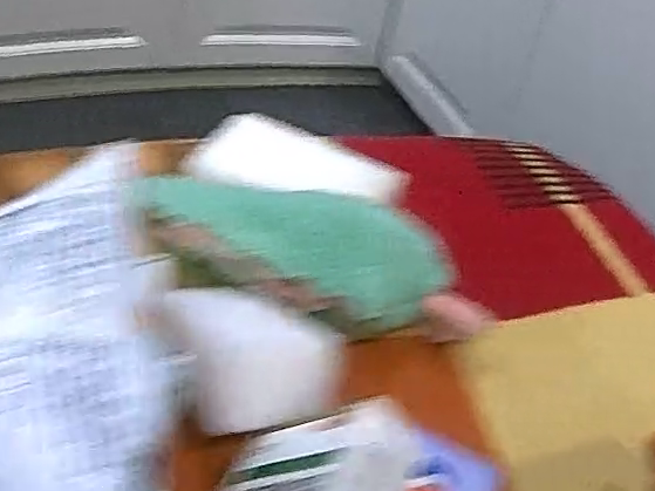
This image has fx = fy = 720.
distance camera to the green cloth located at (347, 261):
26cm
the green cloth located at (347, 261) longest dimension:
12cm
